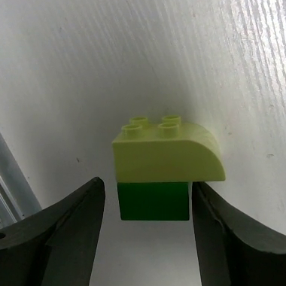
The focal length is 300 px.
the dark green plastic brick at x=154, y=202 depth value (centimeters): 13.2
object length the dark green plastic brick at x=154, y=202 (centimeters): 3.1
